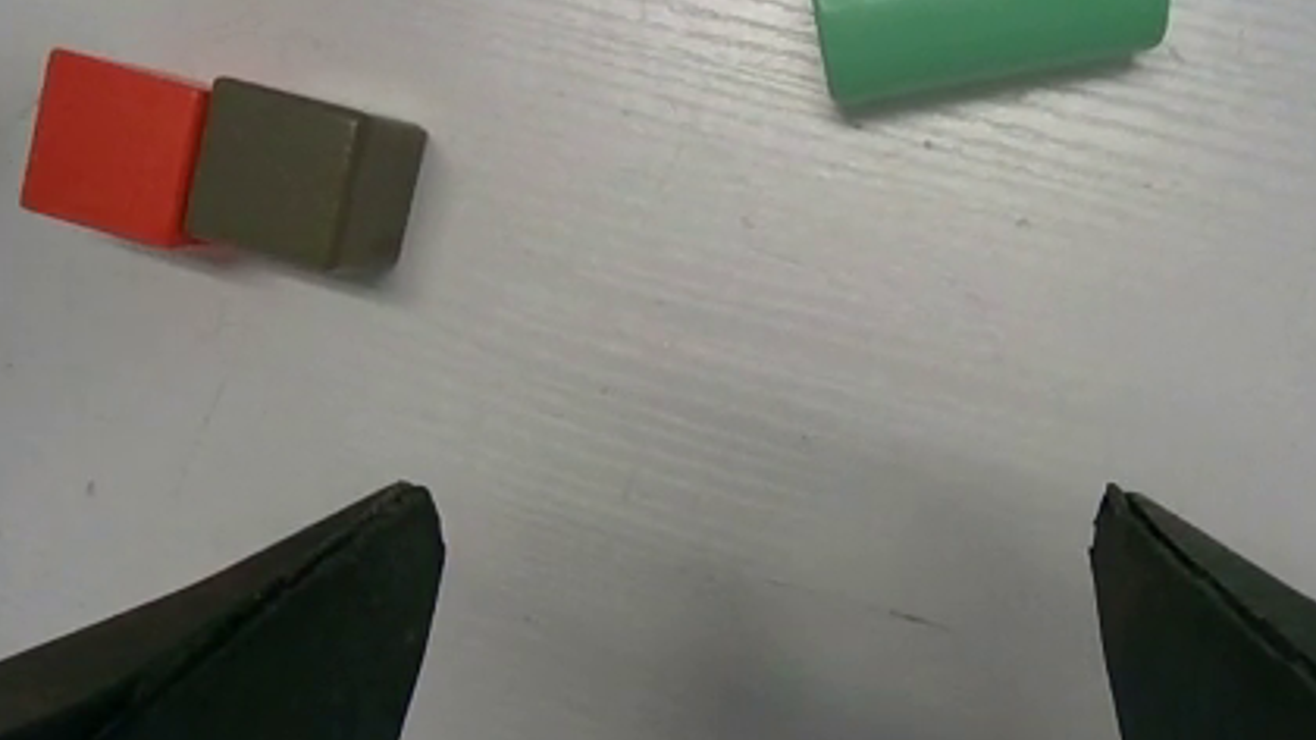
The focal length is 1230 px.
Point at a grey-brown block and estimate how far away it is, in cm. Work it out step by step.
Location: (302, 177)
Endpoints: (202, 156), (409, 208)
Size in the image = √((409 - 202)² + (208 - 156)²) = 213 px
Actual size ≈ 3.7 cm
Depth = focal length × actual size / size in the image = 1230 × 3.7 / 213 = 21.4 cm
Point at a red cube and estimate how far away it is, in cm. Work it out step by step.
Location: (114, 145)
Endpoints: (36, 133), (196, 165)
Size in the image = √((196 - 36)² + (165 - 133)²) = 163 px
Actual size ≈ 3.0 cm
Depth = focal length × actual size / size in the image = 1230 × 3.0 / 163 = 22.6 cm
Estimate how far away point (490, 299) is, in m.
0.245
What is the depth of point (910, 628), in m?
0.247
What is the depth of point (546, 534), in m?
0.250
